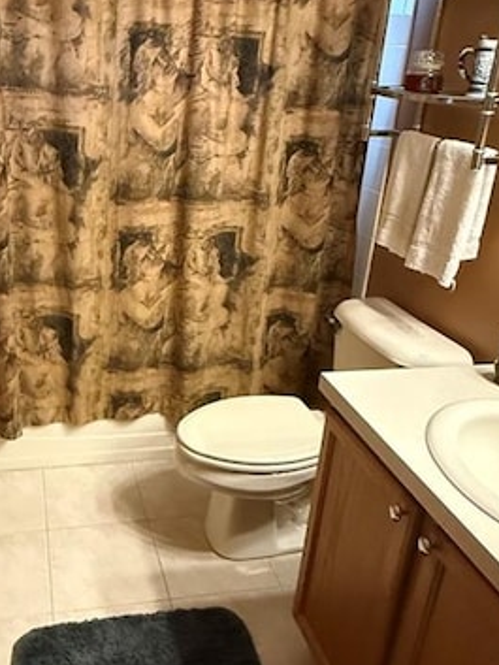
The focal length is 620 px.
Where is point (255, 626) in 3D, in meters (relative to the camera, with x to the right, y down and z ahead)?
(-0.01, 0.83, 1.83)

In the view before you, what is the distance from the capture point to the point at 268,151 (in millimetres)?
2115

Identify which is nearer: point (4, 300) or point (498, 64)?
point (498, 64)

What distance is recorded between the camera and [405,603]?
1265 mm

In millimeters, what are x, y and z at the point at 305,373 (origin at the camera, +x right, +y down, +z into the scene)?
(184, 158, 2537)

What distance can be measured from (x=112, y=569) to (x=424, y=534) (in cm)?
110

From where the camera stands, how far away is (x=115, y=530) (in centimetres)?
207

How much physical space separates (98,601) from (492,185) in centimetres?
157

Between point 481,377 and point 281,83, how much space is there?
1.11 meters

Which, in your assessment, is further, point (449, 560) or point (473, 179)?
point (473, 179)

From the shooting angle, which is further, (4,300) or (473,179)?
(4,300)

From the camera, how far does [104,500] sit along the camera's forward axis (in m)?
2.20

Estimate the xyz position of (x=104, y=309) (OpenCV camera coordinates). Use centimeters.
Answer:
(-54, -8, 218)

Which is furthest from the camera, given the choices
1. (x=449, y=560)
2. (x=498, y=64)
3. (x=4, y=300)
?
(x=4, y=300)

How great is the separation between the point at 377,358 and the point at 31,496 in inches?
50.6

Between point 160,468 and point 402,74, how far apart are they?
1.63 m

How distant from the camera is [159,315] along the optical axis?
226 centimetres

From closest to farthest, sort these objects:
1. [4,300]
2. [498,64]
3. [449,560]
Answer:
[449,560] → [498,64] → [4,300]

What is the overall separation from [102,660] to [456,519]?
41.2 inches

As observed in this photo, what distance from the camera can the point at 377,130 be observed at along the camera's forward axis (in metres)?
2.18

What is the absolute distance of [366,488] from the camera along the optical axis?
4.46 feet

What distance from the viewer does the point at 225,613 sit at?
6.03ft

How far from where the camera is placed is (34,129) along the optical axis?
183 centimetres
